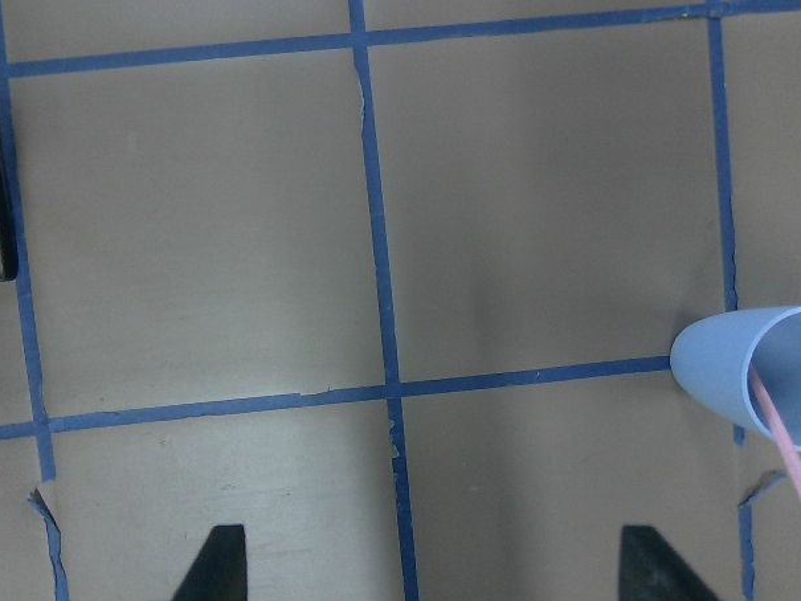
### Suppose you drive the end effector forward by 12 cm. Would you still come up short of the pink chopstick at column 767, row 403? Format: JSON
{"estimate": true}

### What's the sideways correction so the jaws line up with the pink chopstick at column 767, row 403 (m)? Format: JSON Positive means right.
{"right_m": 0.219}

